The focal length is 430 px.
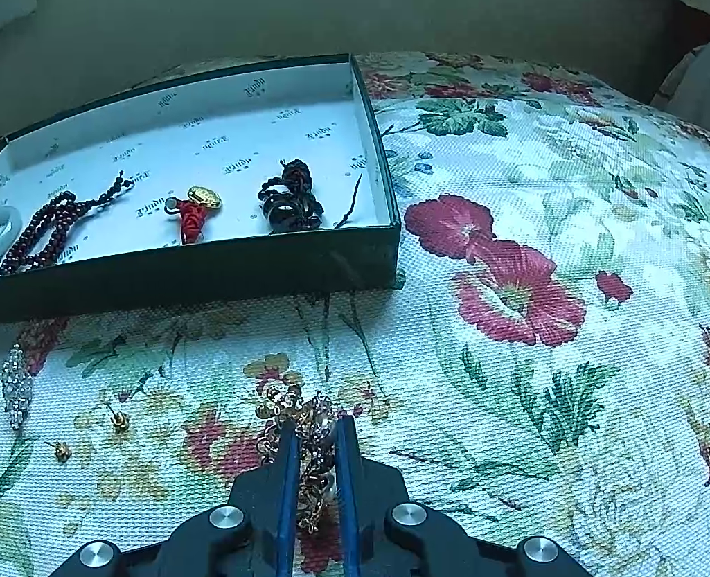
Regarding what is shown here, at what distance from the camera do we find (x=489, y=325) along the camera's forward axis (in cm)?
17.0

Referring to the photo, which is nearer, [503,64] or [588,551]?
[588,551]

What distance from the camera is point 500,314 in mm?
174

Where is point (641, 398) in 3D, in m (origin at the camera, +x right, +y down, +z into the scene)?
(0.120, 0.042, 0.144)

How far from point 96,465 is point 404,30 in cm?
57.2

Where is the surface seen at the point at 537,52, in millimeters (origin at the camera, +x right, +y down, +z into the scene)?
(273, -350, 516)

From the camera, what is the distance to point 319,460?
11.3 cm

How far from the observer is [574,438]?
135 mm

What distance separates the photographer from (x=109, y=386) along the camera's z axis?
0.154m

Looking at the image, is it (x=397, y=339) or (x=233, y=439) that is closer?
(x=233, y=439)

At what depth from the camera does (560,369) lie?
155 mm

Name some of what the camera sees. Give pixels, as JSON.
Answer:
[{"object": "gold chain", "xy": [307, 420]}]

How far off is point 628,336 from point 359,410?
12.7cm

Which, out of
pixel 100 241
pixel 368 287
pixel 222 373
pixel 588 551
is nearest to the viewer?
pixel 588 551

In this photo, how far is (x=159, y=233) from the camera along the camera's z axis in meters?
0.213

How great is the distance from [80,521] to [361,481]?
117 mm

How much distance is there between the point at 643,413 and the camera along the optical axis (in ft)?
0.457

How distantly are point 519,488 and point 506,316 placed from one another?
0.073 metres
